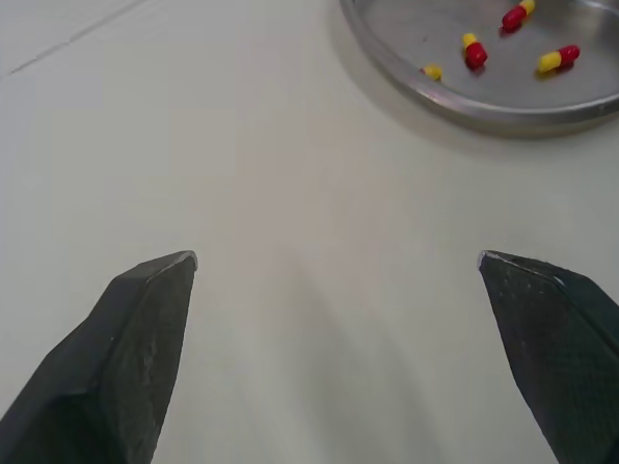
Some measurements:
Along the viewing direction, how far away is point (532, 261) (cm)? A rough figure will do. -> roughly 9 centimetres
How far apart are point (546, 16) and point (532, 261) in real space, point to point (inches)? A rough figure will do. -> roughly 7 inches
